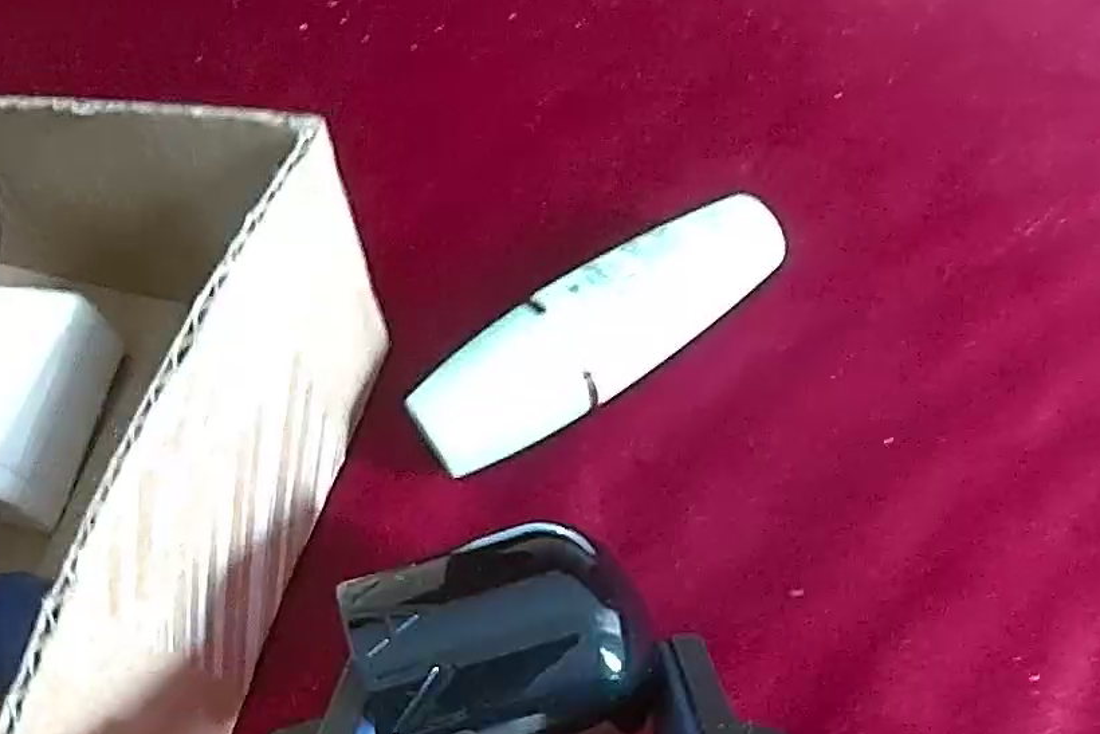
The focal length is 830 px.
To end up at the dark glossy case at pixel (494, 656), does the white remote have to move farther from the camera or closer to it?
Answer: closer
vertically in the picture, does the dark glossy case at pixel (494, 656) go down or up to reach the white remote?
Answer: up
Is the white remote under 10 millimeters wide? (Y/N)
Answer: N
